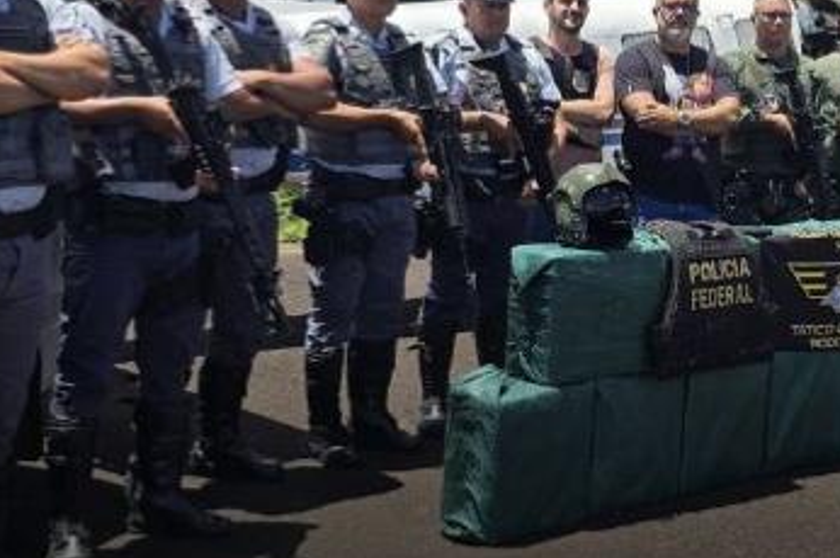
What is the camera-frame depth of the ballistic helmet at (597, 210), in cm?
433.2
